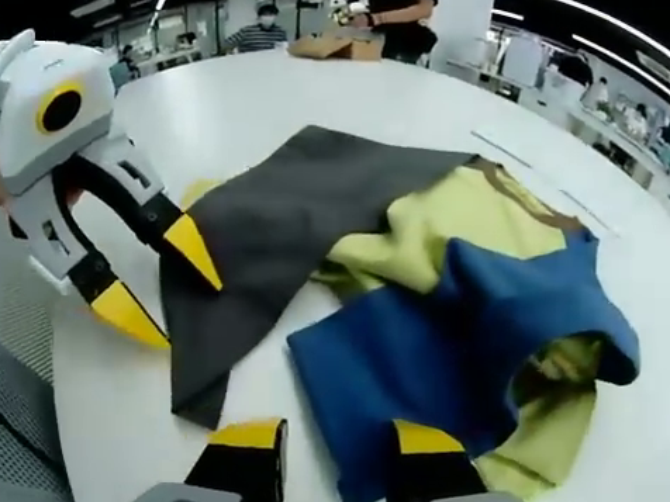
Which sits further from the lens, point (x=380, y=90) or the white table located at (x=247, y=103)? Point (x=380, y=90)
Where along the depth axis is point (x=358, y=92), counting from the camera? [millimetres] 558 mm
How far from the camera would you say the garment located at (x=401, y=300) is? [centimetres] 14.8 cm
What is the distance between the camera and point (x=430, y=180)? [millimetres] 261 mm
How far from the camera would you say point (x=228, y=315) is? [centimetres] 15.0 cm
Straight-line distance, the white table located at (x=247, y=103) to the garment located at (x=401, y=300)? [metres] 0.474 m
